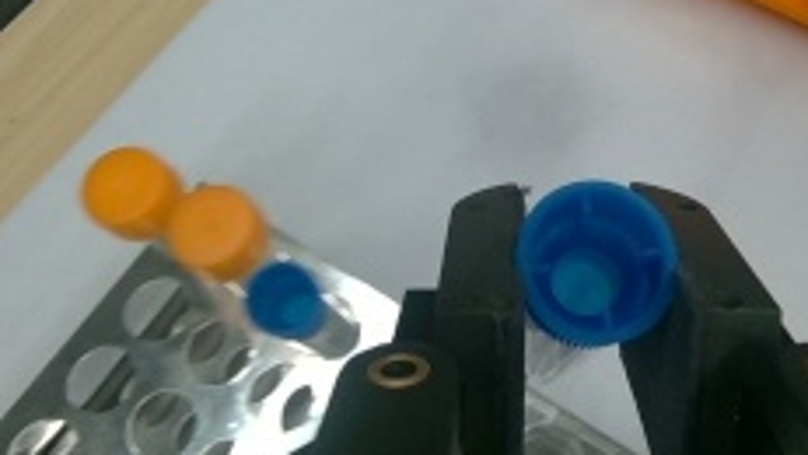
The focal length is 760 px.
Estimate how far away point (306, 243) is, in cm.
30.5
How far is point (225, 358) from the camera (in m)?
0.21
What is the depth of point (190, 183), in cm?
31.8
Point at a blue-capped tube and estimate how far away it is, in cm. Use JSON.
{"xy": [596, 264], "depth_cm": 8.4}
